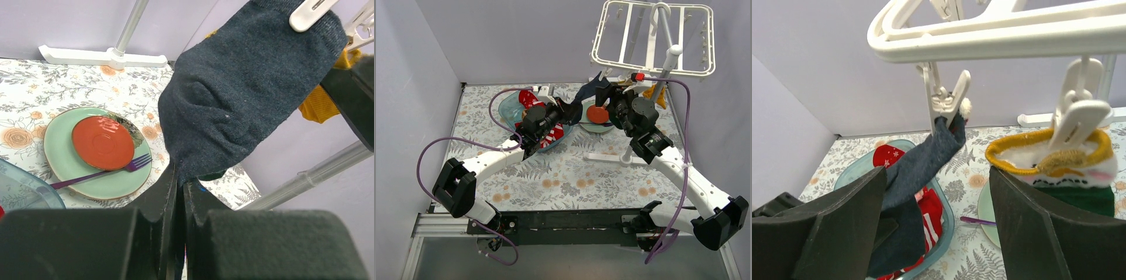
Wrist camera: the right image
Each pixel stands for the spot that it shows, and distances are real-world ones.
Input: For the log: distance between the spot at pixel column 889, row 188 and the spot at pixel column 929, row 170? No need to be exact.
Output: 6 cm.
Input: dist the spot at pixel column 976, row 256 to the spot at pixel column 805, row 245? No need to be exact.
Output: 45 cm.
Input: Is it the case that the spot at pixel column 929, row 170 lies farther from the camera than the spot at pixel column 805, row 245? Answer yes or no.
Output: Yes.
Input: From the viewpoint of this shot, is the spot at pixel column 870, row 212 under 28 cm away? Answer yes or no.
Output: Yes.
Input: Depth-wise, the spot at pixel column 976, row 256 or the spot at pixel column 889, row 188: which comes first?
Output: The spot at pixel column 889, row 188.
Input: Where along the depth axis is the spot at pixel column 797, row 232, counting from the camera? No need to be exact.
Output: 6 cm.
